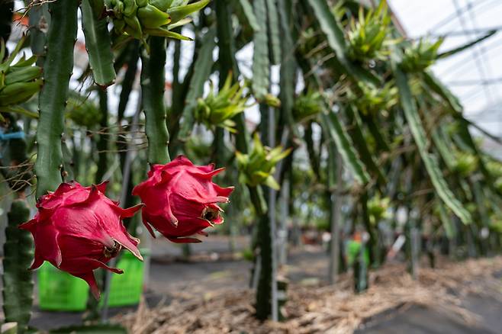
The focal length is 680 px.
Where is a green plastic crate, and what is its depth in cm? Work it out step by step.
Location: (78, 288)
Edges: (38, 293), (143, 278)
Apparent size = √((143 − 38)² + (293 − 278)²) = 106 px
True size ≈ 50.0 cm
Distance from the camera = focal length × true size ÷ apparent size = 680 × 50.0 ÷ 106 = 320.8 cm
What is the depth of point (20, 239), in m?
1.659
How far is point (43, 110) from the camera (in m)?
1.409
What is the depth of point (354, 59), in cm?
240.8
